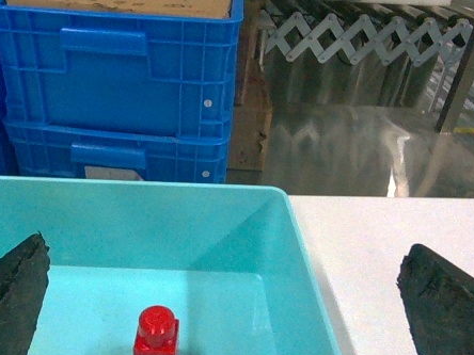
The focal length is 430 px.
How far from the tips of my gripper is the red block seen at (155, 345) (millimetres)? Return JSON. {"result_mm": 236}
